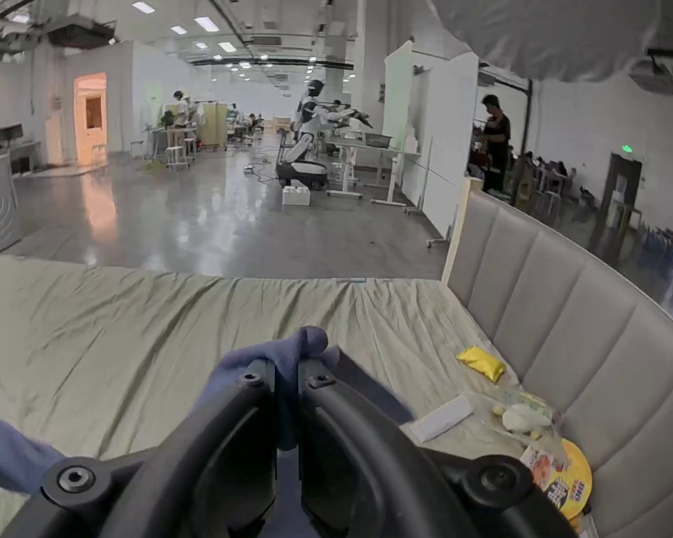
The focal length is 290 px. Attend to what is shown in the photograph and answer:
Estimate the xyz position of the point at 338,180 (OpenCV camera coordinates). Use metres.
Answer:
(0.041, -1.149, 3.705)

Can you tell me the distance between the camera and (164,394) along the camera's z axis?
49.2 cm

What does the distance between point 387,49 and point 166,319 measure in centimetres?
578.1

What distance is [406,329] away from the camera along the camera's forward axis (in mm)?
695

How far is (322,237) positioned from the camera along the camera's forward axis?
7.587 ft

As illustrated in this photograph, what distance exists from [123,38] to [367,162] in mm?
6665

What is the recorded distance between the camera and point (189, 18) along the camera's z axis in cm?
443.0

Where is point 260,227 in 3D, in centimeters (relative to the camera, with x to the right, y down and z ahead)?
(-65.2, -35.5, 242.4)

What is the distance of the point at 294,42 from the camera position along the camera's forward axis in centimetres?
536.3

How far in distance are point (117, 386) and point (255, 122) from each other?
6.208 m

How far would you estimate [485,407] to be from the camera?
1.634 feet

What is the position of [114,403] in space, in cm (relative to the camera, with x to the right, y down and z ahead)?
(-44.1, 29.8, 44.4)

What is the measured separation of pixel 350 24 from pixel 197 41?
3.670 metres

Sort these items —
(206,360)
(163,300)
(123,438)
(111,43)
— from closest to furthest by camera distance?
(123,438) → (206,360) → (163,300) → (111,43)

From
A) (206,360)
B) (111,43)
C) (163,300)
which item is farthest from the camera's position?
(111,43)

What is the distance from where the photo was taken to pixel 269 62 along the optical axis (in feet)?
17.639

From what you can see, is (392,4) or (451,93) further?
(392,4)

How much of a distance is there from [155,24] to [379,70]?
5.397 metres

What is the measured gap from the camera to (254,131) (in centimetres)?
566.3

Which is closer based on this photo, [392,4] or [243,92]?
[392,4]

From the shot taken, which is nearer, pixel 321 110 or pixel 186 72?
pixel 321 110

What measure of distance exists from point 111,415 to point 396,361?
0.606m

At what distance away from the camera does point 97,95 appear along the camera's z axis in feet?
14.170
